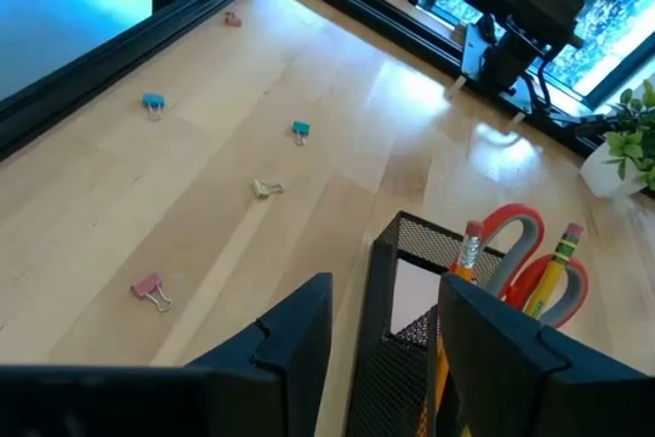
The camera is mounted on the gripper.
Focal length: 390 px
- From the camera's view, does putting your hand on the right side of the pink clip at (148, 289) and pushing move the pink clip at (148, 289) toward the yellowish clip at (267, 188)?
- No.
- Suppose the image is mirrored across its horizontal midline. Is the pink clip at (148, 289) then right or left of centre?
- Left.
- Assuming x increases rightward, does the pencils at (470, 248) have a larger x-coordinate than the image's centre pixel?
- Yes.
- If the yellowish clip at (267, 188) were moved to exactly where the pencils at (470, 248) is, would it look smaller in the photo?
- No.
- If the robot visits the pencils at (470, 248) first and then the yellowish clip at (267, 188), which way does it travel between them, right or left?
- Left.
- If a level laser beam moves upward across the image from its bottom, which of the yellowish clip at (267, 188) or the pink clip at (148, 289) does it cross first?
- The pink clip.
